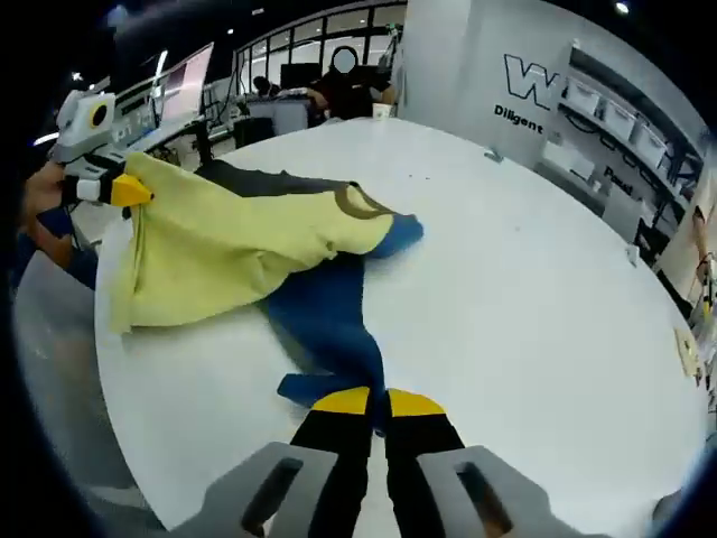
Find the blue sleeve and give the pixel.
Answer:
(331, 319)

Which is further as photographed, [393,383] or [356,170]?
[356,170]

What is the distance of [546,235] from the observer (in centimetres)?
36.5

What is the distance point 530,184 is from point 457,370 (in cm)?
66.7

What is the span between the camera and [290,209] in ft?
1.029

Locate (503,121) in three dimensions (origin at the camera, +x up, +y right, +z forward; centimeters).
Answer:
(163.5, 135.1, 173.7)

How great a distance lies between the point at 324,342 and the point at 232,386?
9.2 centimetres

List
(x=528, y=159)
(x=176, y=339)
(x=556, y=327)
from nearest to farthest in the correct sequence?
(x=176, y=339)
(x=556, y=327)
(x=528, y=159)

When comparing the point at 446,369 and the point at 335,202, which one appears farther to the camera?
the point at 335,202

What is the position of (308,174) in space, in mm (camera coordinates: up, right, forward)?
(203, -119, 406)

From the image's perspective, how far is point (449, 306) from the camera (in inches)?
9.21

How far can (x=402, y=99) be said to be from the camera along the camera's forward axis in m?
1.929

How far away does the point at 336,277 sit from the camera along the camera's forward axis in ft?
0.747

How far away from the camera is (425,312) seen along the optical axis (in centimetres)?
22.6

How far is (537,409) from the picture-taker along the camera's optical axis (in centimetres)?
16.1

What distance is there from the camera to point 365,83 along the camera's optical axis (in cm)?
141.3

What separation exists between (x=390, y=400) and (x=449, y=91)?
269.6 centimetres

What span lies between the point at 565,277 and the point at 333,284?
1.173ft
